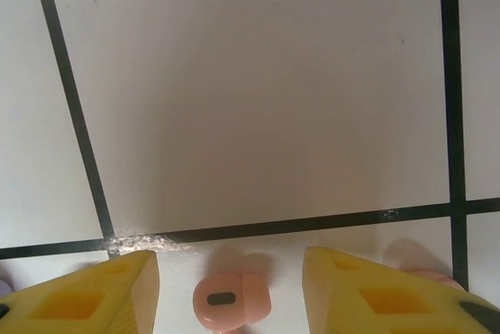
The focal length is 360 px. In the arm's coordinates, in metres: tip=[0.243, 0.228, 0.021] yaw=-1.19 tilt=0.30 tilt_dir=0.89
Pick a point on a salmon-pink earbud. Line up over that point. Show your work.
Salmon-pink earbud: at (229, 301)
Going straight down, the gripper lands at: (236, 242)
Error right in the image ≈ -0.001 m
Error up in the image ≈ -0.013 m
Image right, in the arm's axes = (cos(yaw), sin(yaw)) = (cos(-1.19), sin(-1.19)) = (0.372, -0.928)
Image up, in the arm's axes = (-sin(yaw), cos(yaw)) = (0.928, 0.372)
Move = error right * image right + error up * image up = -0.001 * (0.372, -0.928) + (-0.013) * (0.928, 0.372) = (-0.012, -0.004) m
New position = tip + move = (0.243, 0.228) + (-0.012, -0.004) = (0.231, 0.224) m
Distance to move = sqrt((-0.012)^2 + (-0.004)^2) = 0.013 m
Lined up before the move (within 0.02 m)? 0.013 < 0.02, so yes
